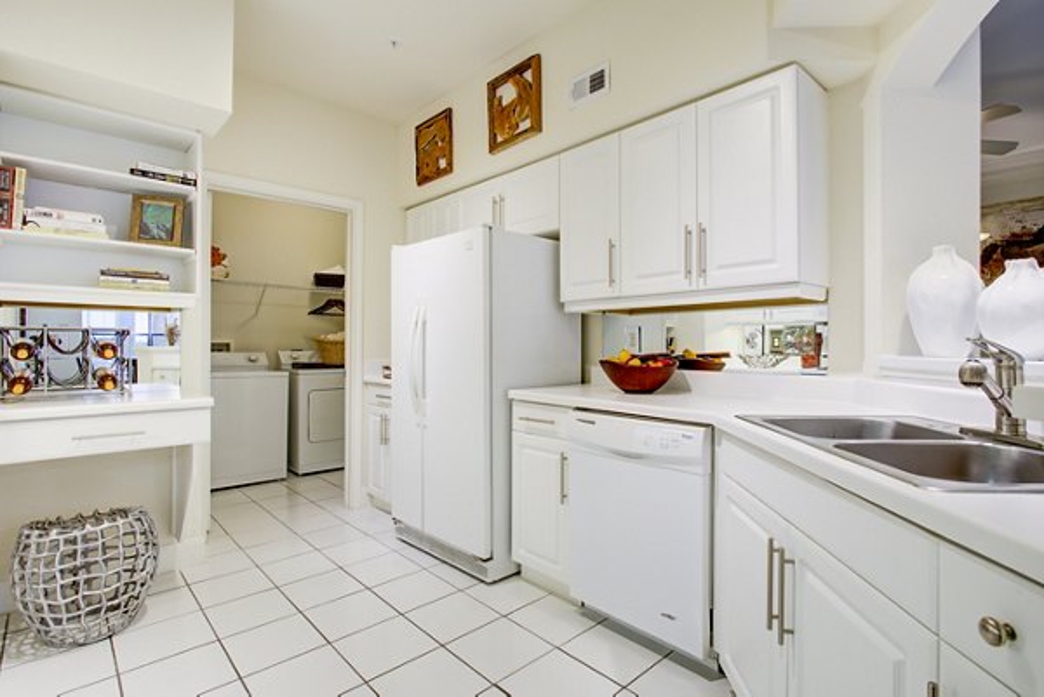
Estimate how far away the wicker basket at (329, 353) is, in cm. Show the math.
Edge pixels: (316, 350), (345, 350)
Actual size ≈ 27.4 cm
Apparent size = 345 - 316 = 29 px
Focal length ≈ 510 px
Depth = focal length * actual size / apparent size = 510 * 27.4 / 29 = 481.9 cm
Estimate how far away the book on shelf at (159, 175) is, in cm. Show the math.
Edge pixels: (129, 169), (197, 182)
Actual size ≈ 34.1 cm
Apparent size = sqrt((197 - 129)^2 + (182 - 169)^2) = 69 px
Depth = focal length * actual size / apparent size = 510 * 34.1 / 69 = 252.0 cm
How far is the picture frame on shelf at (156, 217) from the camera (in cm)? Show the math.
Edge pixels: (129, 220), (184, 220)
Actual size ≈ 27.2 cm
Apparent size = 184 - 129 = 55 px
Depth = focal length * actual size / apparent size = 510 * 27.2 / 55 = 252.2 cm
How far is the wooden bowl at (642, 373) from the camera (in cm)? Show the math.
Edge pixels: (600, 368), (676, 366)
Actual size ≈ 34.3 cm
Apparent size = sqrt((676 - 600)^2 + (368 - 366)^2) = 76 px
Depth = focal length * actual size / apparent size = 510 * 34.3 / 76 = 230.2 cm
